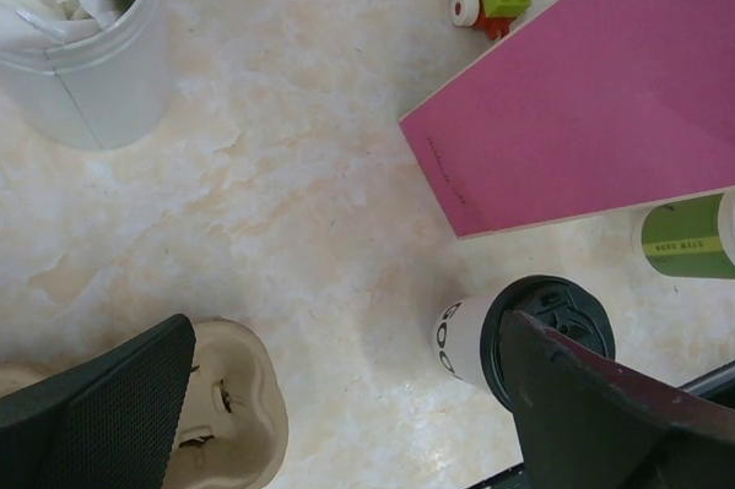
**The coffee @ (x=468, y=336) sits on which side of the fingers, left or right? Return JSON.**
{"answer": "right"}

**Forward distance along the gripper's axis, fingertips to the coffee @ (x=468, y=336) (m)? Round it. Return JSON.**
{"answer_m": 0.10}

